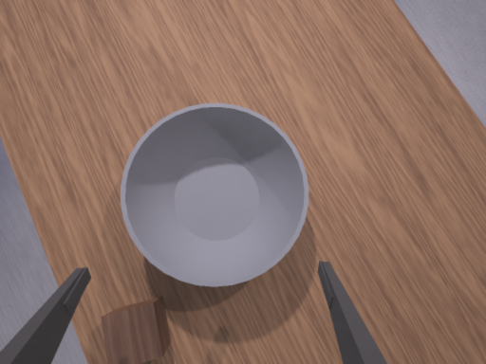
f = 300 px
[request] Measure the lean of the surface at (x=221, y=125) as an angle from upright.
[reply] approximately 32°
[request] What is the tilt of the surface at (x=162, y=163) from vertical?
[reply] approximately 41°
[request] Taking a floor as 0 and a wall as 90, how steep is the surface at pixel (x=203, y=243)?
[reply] approximately 34°
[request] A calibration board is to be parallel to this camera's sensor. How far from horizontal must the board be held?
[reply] approximately 14°
